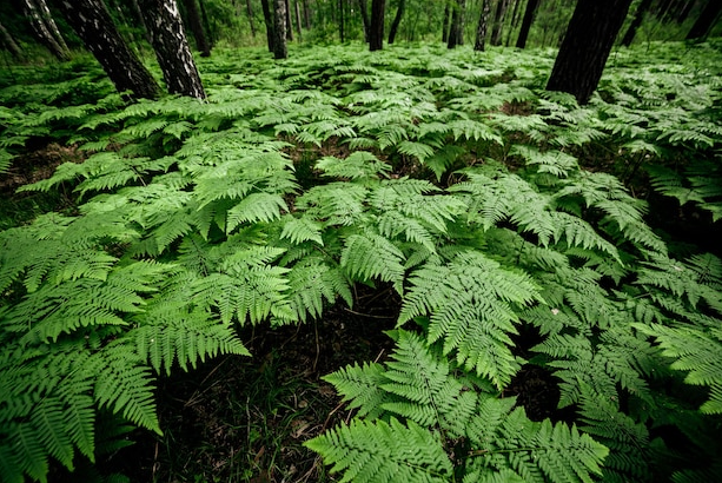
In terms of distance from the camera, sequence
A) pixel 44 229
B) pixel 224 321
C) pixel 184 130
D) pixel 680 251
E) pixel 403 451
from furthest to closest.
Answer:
pixel 184 130 → pixel 680 251 → pixel 44 229 → pixel 224 321 → pixel 403 451

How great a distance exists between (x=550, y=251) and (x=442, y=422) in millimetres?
1966

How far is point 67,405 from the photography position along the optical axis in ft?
4.66

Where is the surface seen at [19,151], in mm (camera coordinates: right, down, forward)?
(-5808, -1536, 4825)

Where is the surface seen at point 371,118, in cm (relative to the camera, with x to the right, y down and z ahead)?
(15, -169, 387)

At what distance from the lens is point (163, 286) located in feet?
7.03

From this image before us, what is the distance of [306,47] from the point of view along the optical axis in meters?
12.0

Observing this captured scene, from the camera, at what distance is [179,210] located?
105 inches

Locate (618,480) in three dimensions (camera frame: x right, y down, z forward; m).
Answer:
(1.43, 1.32, 1.56)

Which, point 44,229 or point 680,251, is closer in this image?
point 44,229

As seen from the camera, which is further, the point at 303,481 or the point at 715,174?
the point at 715,174

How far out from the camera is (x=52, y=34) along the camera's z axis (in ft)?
39.7

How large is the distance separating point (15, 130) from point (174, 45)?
2.72 metres

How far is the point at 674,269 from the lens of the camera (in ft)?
8.60

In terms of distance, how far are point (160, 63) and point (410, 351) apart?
238 inches

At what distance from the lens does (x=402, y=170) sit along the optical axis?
432 cm

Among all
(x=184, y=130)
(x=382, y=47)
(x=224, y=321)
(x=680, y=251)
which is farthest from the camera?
(x=382, y=47)

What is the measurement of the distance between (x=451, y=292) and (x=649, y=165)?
3.84m

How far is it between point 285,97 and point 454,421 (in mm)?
5161

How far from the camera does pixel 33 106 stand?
17.0ft

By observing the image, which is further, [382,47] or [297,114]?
[382,47]

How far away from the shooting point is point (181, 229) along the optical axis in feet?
8.10

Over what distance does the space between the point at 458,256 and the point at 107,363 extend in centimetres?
243
